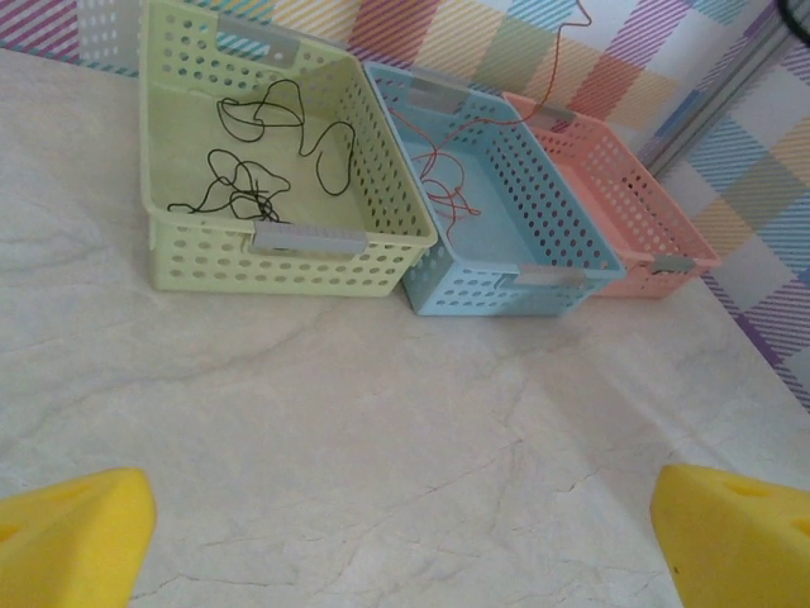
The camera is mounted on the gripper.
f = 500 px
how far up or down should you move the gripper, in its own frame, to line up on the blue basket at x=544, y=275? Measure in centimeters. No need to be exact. down 9 cm
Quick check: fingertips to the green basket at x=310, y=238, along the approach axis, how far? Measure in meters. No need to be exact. 0.25 m
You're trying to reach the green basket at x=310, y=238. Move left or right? left
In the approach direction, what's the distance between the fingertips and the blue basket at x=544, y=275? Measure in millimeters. 318 mm
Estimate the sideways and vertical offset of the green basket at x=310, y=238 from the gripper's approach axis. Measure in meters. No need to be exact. left 0.06 m, down 0.03 m
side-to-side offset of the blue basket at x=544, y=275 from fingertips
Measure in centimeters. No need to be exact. right 12 cm
